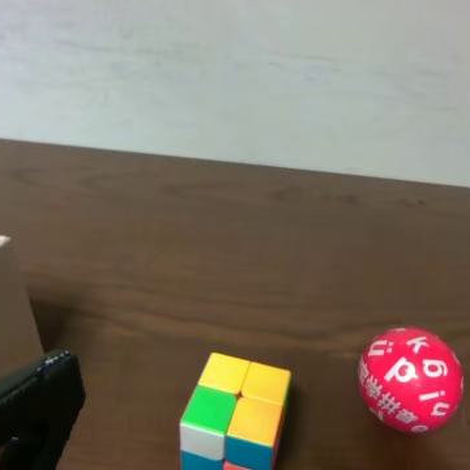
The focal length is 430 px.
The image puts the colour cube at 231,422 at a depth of 21.2 cm.
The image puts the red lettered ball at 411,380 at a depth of 24.1 cm.
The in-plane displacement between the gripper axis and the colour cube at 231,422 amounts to 2.2 cm to the left and 10.4 cm down.
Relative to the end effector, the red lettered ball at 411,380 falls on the right.
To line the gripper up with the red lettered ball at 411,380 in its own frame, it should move 7.7 cm to the right and 10.5 cm down.
